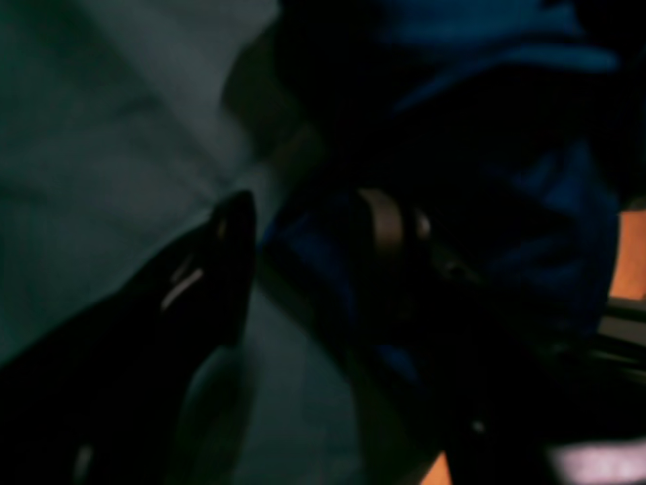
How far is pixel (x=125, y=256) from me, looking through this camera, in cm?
12.4 centimeters
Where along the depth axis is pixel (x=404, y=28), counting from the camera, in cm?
15.0 centimeters
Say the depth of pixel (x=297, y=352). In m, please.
0.150 meters
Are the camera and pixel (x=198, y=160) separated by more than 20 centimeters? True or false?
False
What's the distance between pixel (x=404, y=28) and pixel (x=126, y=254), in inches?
5.4 inches
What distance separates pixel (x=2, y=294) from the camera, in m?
0.110 meters
